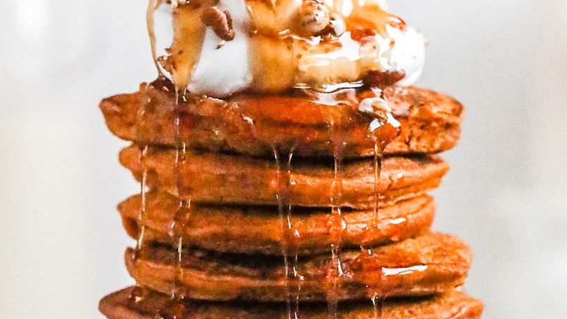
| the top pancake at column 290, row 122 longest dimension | 90 millimetres |
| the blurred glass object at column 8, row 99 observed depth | 1031 millimetres |
